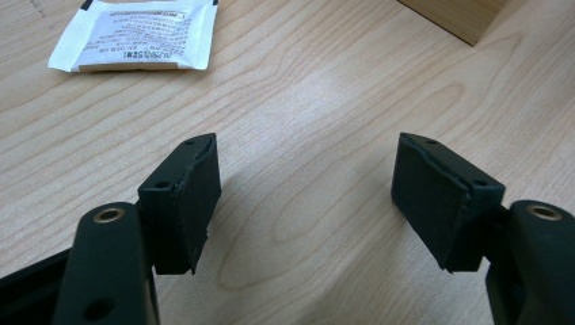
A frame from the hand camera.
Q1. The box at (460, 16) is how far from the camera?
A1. around 13.2 centimeters

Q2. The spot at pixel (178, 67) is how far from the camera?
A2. around 12.1 centimeters

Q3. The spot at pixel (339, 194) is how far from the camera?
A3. around 10.5 centimeters

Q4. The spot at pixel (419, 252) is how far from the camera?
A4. around 9.6 centimeters

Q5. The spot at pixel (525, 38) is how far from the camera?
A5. around 14.0 centimeters

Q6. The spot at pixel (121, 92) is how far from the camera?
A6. around 12.4 centimeters

